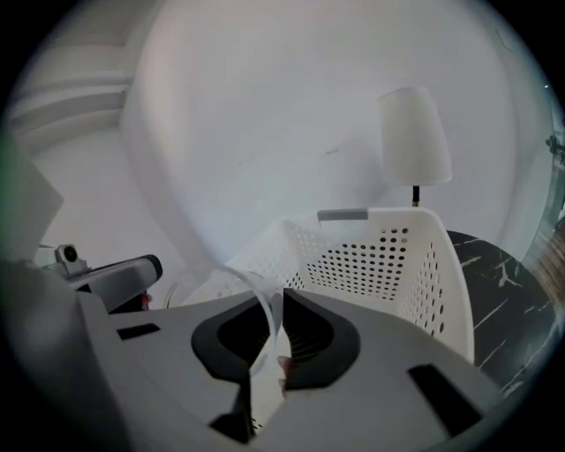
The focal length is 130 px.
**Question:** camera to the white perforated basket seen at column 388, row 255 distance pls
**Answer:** Roughly 16.6 cm.

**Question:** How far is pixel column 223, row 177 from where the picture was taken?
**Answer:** Roughly 46.2 cm.

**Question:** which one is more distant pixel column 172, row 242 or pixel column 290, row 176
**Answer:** Pixel column 172, row 242.

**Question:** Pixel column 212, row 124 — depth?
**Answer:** Roughly 36.3 cm.

